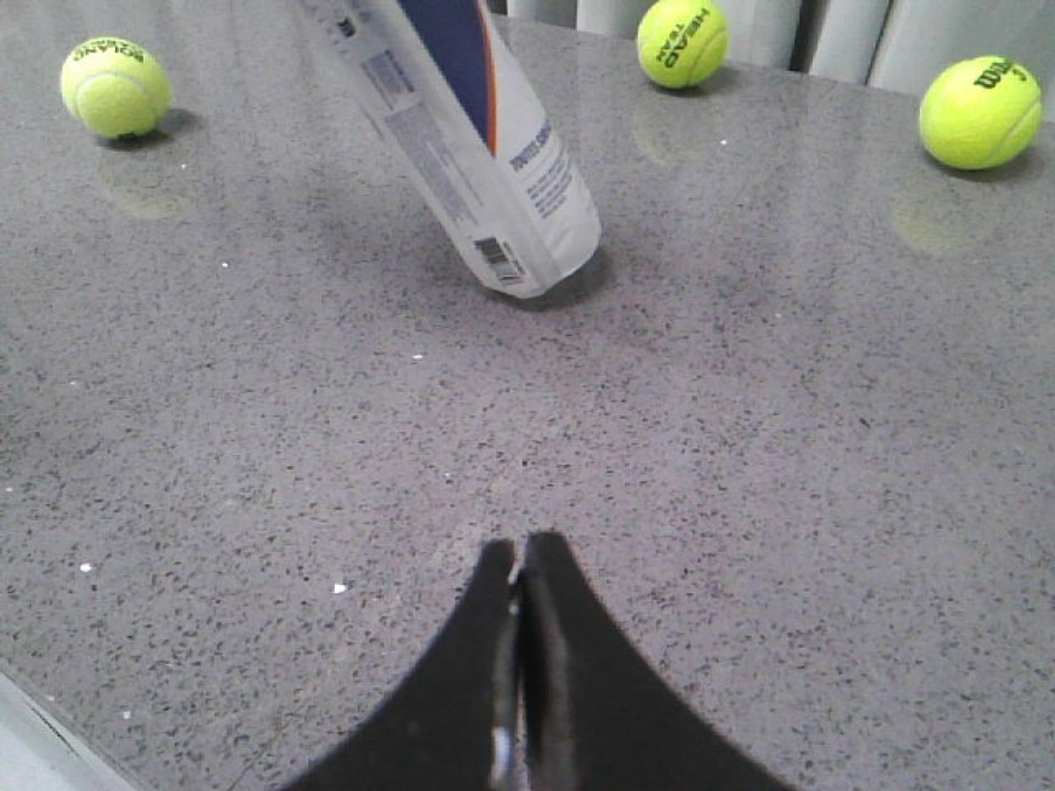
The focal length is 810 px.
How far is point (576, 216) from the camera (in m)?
0.395
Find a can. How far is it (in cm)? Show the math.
Position in the image: (478, 149)
Edges: (396, 162), (527, 79)
Size in the image = √((527 - 396)² + (162 - 79)²) = 155 px
Real size ≈ 7.0 cm
Depth = focal length × real size / size in the image = 810 × 7.0 / 155 = 36.6 cm
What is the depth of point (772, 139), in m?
0.560
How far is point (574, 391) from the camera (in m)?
0.384
